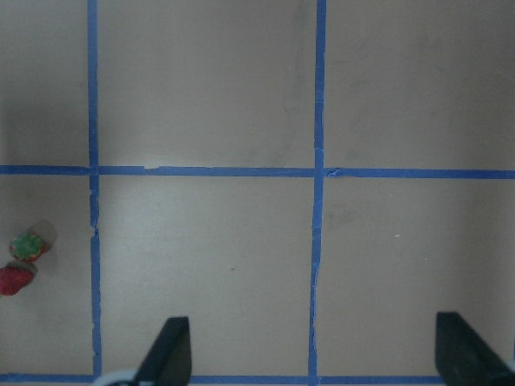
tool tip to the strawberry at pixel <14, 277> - 39.5 cm
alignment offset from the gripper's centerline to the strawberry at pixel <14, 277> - left 29.4 cm, down 7.4 cm
